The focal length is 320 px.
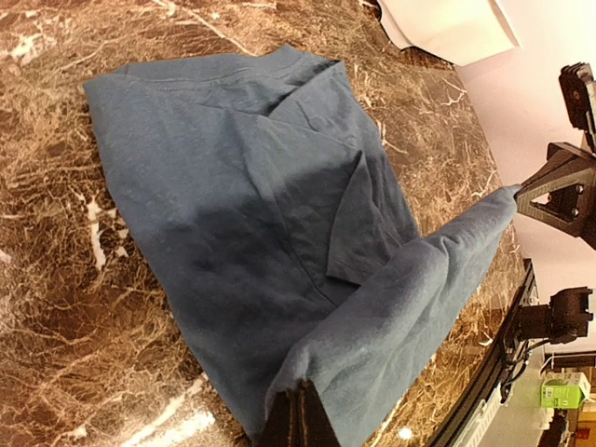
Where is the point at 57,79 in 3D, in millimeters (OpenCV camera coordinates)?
(-150, -93, 153)

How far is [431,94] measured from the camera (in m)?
0.436

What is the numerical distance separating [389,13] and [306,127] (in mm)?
296

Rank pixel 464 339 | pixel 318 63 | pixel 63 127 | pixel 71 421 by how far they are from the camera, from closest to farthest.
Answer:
1. pixel 71 421
2. pixel 63 127
3. pixel 318 63
4. pixel 464 339

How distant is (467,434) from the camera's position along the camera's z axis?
32.5cm

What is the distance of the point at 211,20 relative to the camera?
0.231 meters

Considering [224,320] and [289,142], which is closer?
[224,320]

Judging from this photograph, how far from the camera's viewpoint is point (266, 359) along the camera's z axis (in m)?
0.180

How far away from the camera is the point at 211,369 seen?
17.0 centimetres

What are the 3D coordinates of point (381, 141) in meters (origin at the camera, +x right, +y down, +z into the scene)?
(0.097, -0.089, 0.322)

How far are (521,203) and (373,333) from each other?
195mm

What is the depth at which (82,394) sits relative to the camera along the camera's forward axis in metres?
0.132

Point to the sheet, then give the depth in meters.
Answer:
(242, 186), 0.208 meters

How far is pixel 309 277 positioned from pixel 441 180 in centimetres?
26.6

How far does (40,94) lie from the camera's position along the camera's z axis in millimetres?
146

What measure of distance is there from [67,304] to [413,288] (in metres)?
0.172

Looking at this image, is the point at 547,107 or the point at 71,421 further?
the point at 547,107

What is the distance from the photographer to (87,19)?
0.168 metres
